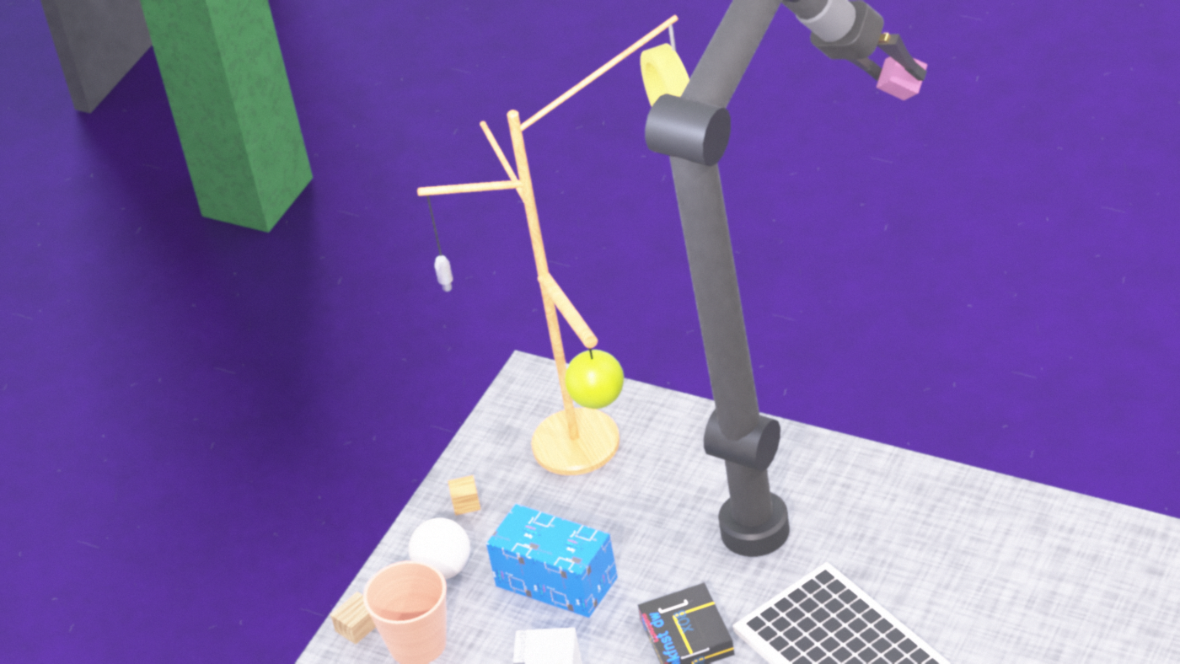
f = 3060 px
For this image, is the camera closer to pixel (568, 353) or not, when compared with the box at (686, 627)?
No
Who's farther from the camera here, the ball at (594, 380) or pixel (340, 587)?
As for the ball at (594, 380) and pixel (340, 587), the farther away is pixel (340, 587).
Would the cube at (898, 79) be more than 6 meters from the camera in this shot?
No
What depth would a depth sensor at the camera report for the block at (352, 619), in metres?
The distance from the camera to the block at (352, 619) comes out to 3.29 meters.
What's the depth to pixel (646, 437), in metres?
From where the picture was taken, pixel (646, 437) is about 3.48 meters away.
